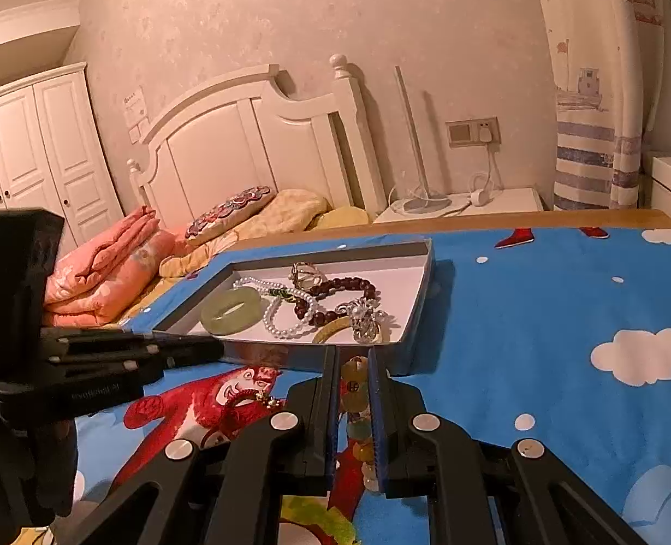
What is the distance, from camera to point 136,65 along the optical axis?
4.687 ft

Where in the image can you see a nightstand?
[458,201]

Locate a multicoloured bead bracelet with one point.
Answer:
(356, 395)

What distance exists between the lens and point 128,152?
5.929 ft

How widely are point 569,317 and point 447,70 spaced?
97.6 centimetres

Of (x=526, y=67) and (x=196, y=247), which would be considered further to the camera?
(x=196, y=247)

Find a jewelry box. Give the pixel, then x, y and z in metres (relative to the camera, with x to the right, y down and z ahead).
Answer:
(417, 296), at (0.066, 0.020, 0.265)

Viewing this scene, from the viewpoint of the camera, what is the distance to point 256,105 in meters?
1.208

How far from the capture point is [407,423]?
73 millimetres

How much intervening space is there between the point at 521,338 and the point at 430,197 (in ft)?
3.003

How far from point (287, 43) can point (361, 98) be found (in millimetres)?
396

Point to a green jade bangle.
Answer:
(230, 311)

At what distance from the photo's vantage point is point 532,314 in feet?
0.801

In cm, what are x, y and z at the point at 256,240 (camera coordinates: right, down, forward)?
(-16.1, -6.7, 67.7)

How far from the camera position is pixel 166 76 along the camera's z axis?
1.382 meters

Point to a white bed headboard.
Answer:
(251, 143)

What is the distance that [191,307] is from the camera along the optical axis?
0.408 m

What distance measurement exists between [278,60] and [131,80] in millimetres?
1110

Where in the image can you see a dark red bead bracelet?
(344,291)

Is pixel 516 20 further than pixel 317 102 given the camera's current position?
No

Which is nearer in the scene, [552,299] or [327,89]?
[552,299]

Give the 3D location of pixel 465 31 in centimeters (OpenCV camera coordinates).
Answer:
(39.7, -75.8, 80.0)

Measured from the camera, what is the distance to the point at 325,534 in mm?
139
